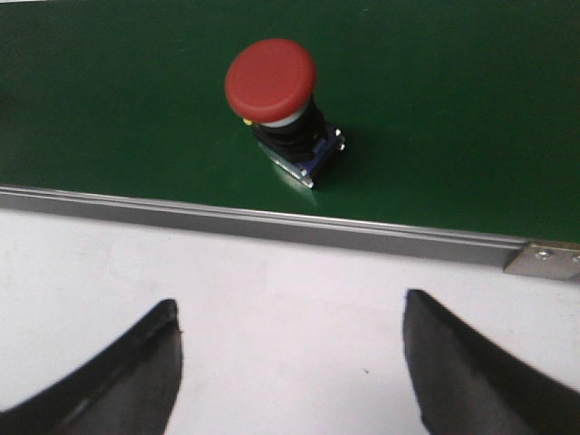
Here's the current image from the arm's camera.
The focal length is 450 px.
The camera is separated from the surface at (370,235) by 24.0 cm.
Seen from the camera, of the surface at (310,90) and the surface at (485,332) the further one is the surface at (485,332).
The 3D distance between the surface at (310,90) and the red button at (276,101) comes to 1.4 cm.
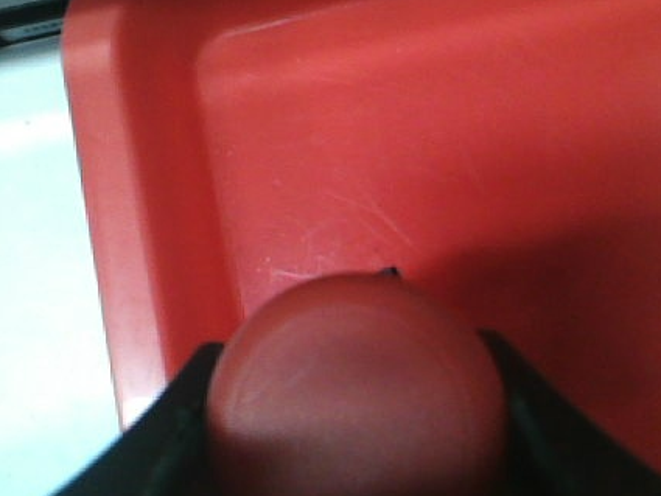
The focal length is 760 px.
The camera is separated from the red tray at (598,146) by 19.1 cm.
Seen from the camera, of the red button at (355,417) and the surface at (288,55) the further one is the surface at (288,55).
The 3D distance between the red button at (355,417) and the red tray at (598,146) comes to 13.1 cm.
